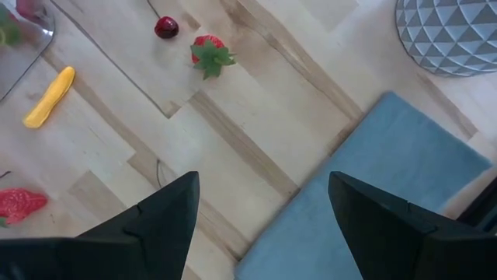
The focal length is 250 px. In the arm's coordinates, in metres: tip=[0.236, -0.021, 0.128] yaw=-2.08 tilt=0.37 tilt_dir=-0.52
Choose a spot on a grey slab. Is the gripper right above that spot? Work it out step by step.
Grey slab: pixel (404, 155)
Going straight down, the gripper lands at: (256, 159)
Error right in the picture ≈ 0.143 m
Error up in the picture ≈ 0.005 m
Picture right, in the arm's axes = (cos(yaw), sin(yaw)) = (cos(-2.08), sin(-2.08)) = (-0.487, -0.873)
Picture up, in the arm's axes = (-sin(yaw), cos(yaw)) = (0.873, -0.487)
Move = error right × picture right + error up × picture up = 0.143 × (-0.487, -0.873) + 0.005 × (0.873, -0.487) = (-0.065, -0.127) m
Target = tip + move = (0.236, -0.021) + (-0.065, -0.127) = (0.171, -0.148) m
Distance to move = √((-0.065)² + (-0.127)²) = 0.143 m
Lined up (within 0.02 m)? 0.143 ≥ 0.02, so no
